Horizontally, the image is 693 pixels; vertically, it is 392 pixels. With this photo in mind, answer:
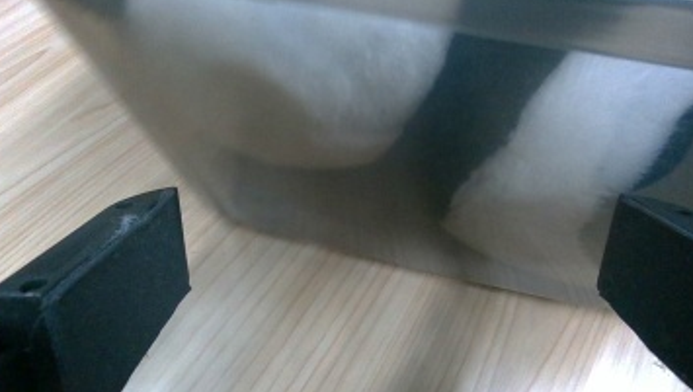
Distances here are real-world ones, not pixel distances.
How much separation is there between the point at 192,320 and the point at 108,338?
0.097 metres

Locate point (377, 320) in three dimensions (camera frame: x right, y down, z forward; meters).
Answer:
(0.012, 0.046, 0.156)

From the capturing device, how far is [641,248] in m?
0.081

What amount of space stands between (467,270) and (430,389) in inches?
1.69

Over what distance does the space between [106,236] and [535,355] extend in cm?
14.1

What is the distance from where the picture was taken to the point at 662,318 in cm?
7.8

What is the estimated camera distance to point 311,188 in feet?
0.452

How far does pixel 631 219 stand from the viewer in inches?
3.27

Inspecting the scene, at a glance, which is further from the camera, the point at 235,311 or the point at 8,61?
the point at 8,61

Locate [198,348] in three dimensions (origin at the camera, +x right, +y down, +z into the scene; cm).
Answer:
(-5.3, 5.4, 15.2)

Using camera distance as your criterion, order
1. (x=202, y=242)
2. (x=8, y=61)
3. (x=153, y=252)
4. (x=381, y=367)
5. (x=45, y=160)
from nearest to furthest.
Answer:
(x=153, y=252), (x=381, y=367), (x=202, y=242), (x=45, y=160), (x=8, y=61)

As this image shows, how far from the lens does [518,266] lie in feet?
0.444

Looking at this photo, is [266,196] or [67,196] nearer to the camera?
[266,196]

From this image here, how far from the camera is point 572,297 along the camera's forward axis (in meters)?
0.150

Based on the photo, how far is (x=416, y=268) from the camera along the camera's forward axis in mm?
163

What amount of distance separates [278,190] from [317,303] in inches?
1.83

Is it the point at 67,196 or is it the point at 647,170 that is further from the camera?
the point at 67,196

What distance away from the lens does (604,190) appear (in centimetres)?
8.9

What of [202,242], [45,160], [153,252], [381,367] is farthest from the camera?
[45,160]

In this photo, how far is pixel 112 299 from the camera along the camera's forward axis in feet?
0.215

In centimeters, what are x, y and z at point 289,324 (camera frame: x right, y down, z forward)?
(-2.1, 4.7, 15.6)

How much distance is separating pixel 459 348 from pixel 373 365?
31mm
